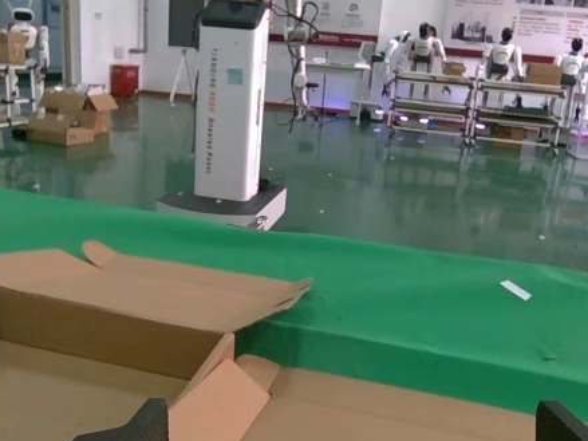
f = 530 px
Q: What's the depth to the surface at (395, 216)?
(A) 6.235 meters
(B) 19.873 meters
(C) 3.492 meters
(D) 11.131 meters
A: (C) 3.492 meters
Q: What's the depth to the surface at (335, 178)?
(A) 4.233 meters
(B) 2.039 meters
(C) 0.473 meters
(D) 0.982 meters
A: (A) 4.233 meters
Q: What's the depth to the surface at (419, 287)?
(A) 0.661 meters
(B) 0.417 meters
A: (A) 0.661 meters
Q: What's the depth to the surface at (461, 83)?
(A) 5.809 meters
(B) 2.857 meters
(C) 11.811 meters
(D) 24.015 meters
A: (A) 5.809 meters
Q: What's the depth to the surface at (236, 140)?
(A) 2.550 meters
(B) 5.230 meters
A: (A) 2.550 meters
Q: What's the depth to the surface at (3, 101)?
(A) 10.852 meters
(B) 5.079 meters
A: (B) 5.079 meters
